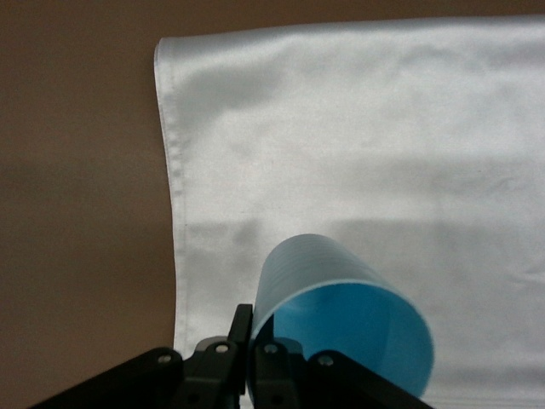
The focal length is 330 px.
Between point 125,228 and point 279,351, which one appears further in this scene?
point 125,228

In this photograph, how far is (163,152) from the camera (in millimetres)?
285

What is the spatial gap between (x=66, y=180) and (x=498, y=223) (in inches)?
14.87

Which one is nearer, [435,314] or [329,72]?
[329,72]

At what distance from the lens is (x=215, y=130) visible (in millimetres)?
273

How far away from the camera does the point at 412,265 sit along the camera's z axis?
0.939 feet

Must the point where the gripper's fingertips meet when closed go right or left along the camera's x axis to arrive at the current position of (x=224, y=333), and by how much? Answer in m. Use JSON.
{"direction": "left", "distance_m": 0.035}

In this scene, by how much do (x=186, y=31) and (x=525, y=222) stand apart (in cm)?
33.0

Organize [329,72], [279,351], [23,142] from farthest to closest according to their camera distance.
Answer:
1. [23,142]
2. [329,72]
3. [279,351]

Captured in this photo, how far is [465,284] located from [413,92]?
17.1cm

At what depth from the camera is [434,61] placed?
0.870 feet

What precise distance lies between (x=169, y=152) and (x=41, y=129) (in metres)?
0.117

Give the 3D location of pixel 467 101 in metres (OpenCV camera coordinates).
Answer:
(0.158, -0.088, 0.270)

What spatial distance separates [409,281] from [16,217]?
1.160 ft

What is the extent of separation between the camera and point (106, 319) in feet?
0.989

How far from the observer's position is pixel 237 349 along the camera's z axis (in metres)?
0.118

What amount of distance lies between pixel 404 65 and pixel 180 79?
0.179 m

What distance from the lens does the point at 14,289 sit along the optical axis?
30.0 centimetres

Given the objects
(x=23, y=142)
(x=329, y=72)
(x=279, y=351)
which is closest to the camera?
(x=279, y=351)

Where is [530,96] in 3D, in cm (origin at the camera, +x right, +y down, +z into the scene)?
(21.0, -9.1, 26.8)

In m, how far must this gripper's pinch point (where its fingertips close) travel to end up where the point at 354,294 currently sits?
0.073

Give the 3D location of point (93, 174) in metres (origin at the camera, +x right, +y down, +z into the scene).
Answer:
(-0.160, -0.030, 0.288)

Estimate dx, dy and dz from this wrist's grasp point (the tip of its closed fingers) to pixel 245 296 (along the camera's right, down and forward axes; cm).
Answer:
(-1.6, 1.6, 12.8)

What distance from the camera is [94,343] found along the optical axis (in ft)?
0.997

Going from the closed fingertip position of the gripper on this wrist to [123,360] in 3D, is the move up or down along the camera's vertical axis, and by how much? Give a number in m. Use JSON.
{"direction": "down", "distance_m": 0.080}

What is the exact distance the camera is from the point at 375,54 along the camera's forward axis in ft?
0.866
